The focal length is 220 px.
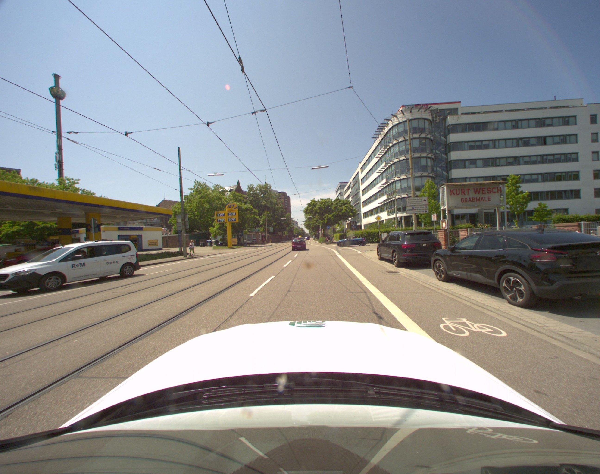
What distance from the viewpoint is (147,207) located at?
24155 mm

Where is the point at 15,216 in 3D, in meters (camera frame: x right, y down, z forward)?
(-28.79, -1.90, 22.38)

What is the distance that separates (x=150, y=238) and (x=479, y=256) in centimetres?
4994

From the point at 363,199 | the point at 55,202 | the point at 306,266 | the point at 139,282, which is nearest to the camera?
the point at 139,282

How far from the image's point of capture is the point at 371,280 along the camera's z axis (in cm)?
791

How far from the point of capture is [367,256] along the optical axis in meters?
16.4

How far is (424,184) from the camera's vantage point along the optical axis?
35927 mm

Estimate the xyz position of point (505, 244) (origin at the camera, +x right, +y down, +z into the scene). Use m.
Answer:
(4.37, 0.18, 4.89)

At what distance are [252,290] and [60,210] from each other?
79.5ft

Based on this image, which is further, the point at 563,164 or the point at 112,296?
the point at 563,164

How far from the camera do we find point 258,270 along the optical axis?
11.3 meters

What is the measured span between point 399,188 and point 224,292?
37.3 meters

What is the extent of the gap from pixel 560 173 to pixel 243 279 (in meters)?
55.4

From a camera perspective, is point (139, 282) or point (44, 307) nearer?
point (44, 307)

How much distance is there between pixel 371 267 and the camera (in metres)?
11.0

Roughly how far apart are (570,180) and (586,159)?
4.40 m

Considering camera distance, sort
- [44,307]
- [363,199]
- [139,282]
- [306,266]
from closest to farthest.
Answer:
[44,307], [139,282], [306,266], [363,199]

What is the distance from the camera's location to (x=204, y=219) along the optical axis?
60.4m

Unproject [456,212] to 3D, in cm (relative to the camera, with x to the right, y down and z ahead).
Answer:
(2612, -388, 3843)

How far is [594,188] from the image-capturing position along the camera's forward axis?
124 feet

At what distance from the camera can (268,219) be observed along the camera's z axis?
7513 centimetres

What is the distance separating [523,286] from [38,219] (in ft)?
136
